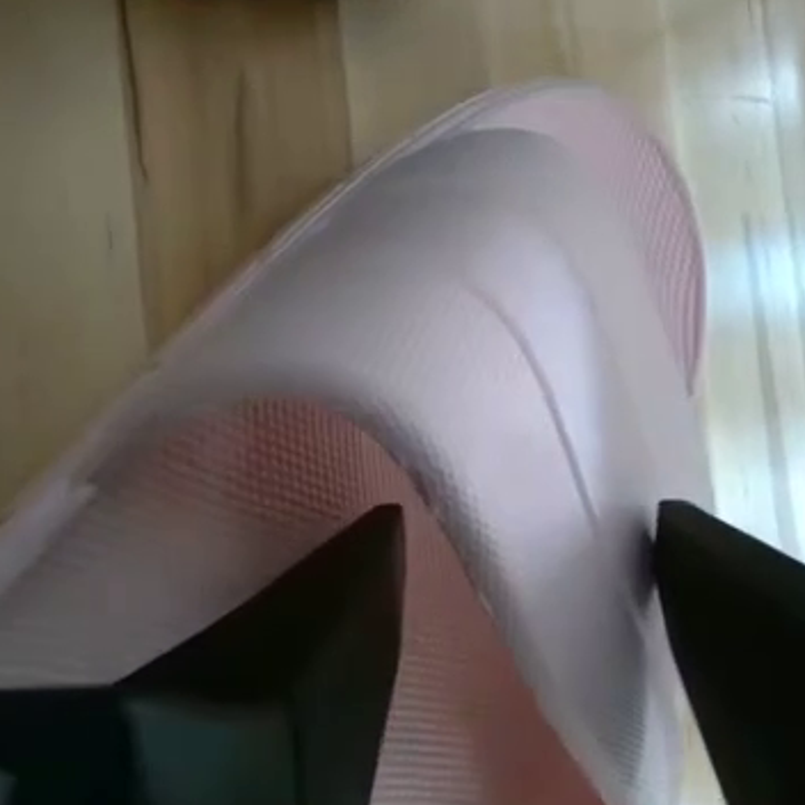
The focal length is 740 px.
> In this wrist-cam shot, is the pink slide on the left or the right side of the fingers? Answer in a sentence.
For alignment with the pink slide, the direction of travel is left.
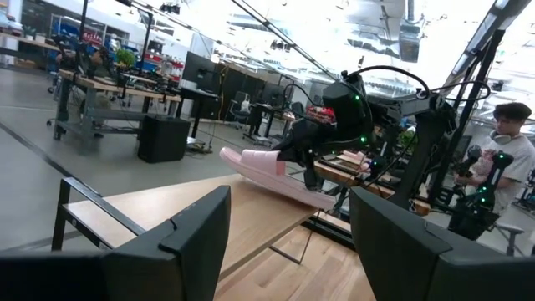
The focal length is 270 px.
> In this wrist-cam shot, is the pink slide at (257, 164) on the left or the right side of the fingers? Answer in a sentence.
For alignment with the pink slide at (257, 164), the direction of travel is left.
